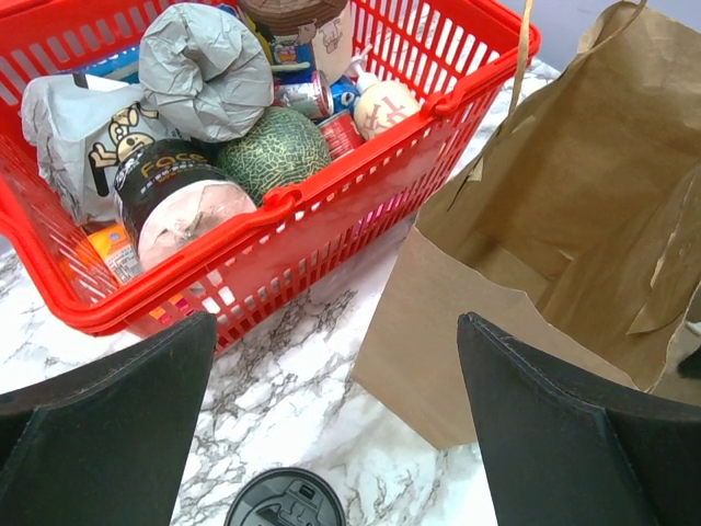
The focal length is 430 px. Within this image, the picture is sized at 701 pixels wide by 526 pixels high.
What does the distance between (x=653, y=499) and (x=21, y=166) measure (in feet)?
1.547

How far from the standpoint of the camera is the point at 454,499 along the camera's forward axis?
0.424 metres

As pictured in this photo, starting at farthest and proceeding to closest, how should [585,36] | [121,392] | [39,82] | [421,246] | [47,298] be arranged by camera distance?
[39,82] > [585,36] > [47,298] > [421,246] > [121,392]

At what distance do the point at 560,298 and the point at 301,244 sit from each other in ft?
0.931

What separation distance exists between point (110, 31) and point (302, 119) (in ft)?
0.676

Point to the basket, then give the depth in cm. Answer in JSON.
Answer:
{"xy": [296, 230], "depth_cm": 35.2}

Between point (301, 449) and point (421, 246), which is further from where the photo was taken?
point (301, 449)

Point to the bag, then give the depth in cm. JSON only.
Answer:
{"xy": [570, 219], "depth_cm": 45.0}

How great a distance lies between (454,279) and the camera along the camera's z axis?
202 mm

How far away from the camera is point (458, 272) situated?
196 millimetres

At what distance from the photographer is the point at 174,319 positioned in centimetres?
32.4

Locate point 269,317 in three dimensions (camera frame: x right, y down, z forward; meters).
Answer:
(-0.097, 0.057, 0.500)

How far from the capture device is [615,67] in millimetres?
325

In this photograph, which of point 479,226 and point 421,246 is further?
point 479,226

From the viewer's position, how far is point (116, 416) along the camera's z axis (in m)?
0.087

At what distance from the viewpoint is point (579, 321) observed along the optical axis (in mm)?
354

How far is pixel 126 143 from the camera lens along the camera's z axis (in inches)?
14.80

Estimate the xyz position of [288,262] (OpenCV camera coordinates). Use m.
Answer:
(-0.059, -0.005, 0.393)

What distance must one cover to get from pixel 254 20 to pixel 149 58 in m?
0.147
